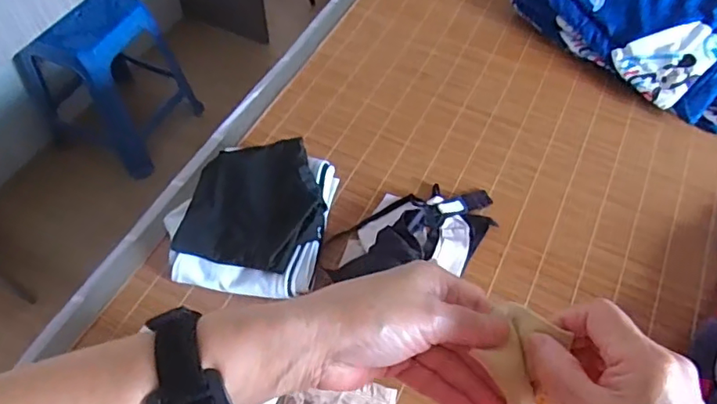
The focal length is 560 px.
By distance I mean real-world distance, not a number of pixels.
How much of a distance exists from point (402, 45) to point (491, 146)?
33.5 cm

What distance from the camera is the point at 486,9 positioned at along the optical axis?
1.35 meters

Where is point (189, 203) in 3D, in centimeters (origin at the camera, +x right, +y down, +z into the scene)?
(-27.9, 0.2, 91.9)

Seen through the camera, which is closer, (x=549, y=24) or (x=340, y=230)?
(x=340, y=230)

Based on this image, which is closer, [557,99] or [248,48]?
[557,99]

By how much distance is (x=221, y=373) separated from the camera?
0.26m

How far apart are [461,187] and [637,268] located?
325 mm

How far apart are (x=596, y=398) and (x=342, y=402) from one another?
55.5 cm

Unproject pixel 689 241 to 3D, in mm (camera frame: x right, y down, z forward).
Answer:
(577, 69, 967)

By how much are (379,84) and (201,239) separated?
507 millimetres

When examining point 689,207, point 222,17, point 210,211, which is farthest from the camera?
point 222,17

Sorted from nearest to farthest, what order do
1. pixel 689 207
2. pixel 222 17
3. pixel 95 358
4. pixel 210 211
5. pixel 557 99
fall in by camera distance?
1. pixel 95 358
2. pixel 210 211
3. pixel 689 207
4. pixel 557 99
5. pixel 222 17

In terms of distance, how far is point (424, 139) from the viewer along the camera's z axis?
1072 mm

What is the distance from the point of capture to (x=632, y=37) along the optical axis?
1.15 metres

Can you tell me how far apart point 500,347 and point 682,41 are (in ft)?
3.55

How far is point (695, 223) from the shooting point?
984mm

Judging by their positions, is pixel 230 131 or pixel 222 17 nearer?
pixel 230 131

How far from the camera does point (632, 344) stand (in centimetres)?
25.8

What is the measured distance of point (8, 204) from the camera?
1.70m

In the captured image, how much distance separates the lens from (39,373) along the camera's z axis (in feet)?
0.84

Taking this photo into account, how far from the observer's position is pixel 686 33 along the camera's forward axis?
44.54 inches

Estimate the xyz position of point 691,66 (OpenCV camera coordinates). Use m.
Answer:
(0.664, -0.269, 1.106)

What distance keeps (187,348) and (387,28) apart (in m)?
1.12
